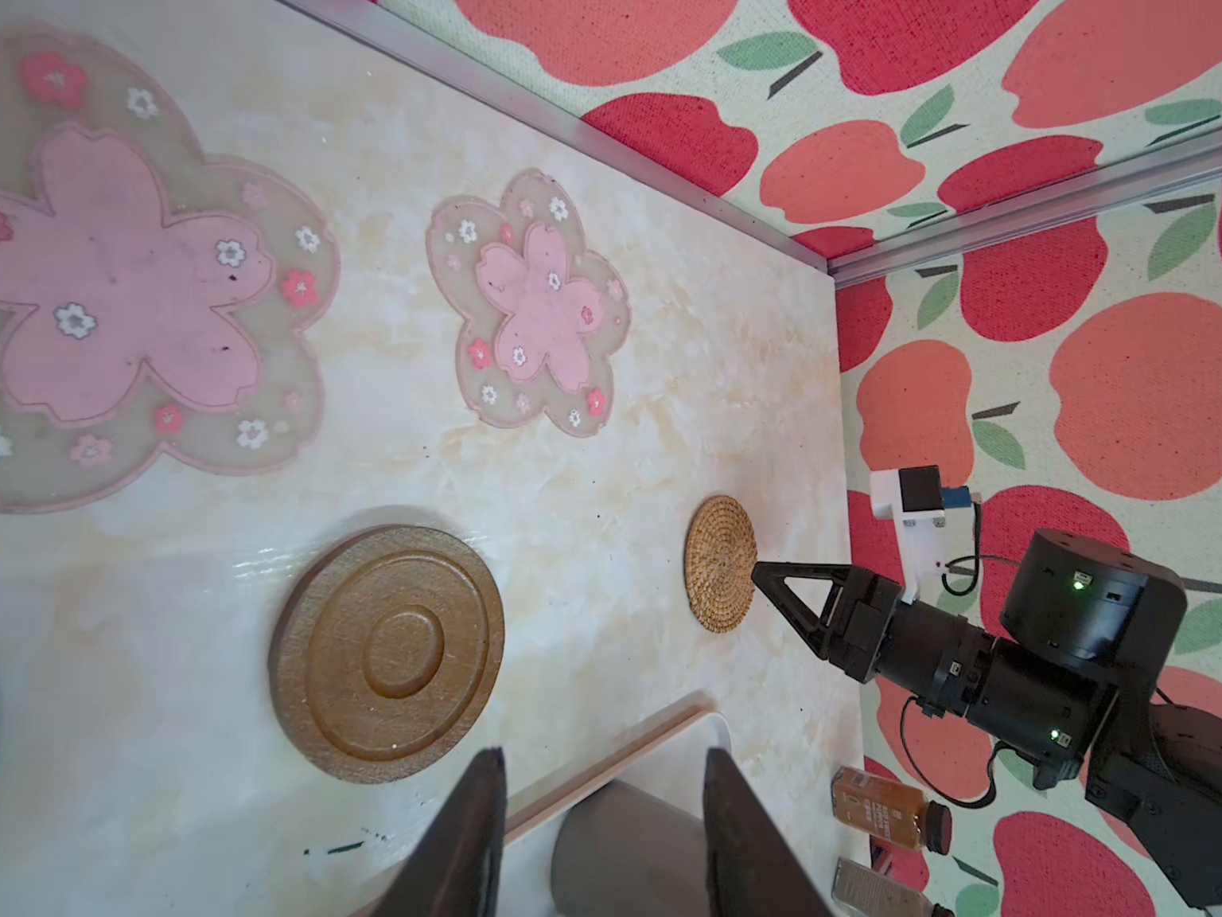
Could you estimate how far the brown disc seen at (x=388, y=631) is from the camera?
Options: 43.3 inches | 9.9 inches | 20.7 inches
9.9 inches
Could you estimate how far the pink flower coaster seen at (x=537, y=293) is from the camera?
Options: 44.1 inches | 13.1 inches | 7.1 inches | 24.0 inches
13.1 inches
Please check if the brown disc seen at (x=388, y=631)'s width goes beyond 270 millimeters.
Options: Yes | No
No
